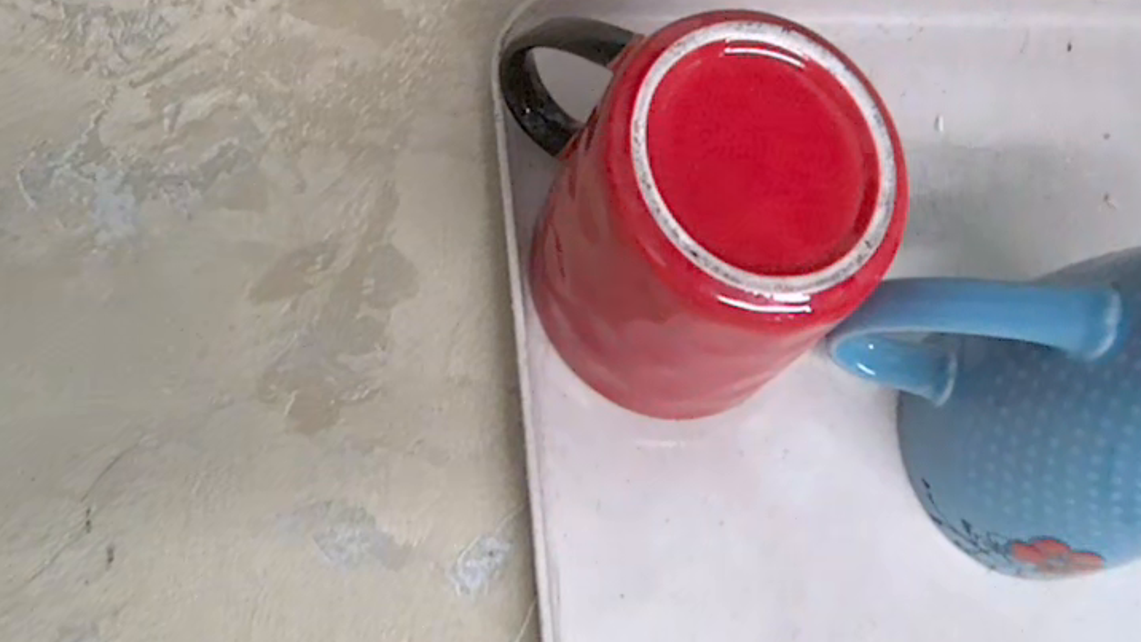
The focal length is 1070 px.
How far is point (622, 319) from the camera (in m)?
0.274
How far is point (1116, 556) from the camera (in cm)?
28.9
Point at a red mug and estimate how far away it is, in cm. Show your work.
Position in the image: (717, 233)
Opposite edges: (686, 19), (740, 400)
Size in the image = √((740 − 686)² + (400 − 19)²) = 385 px
Physical size ≈ 9.4 cm
Depth = focal length × physical size ÷ size in the image = 1070 × 9.4 ÷ 385 = 26.1 cm
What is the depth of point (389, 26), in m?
0.337
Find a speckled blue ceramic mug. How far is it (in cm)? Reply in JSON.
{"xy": [1121, 405], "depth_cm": 25.6}
